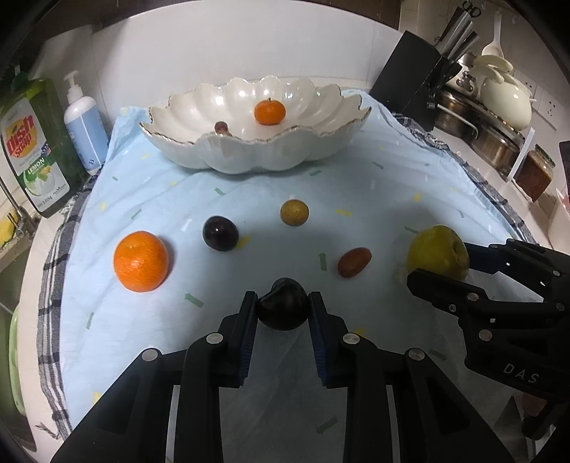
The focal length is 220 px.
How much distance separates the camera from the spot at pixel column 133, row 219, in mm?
180 mm
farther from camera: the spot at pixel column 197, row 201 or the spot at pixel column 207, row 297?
the spot at pixel column 197, row 201
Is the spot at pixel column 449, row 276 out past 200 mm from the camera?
nope
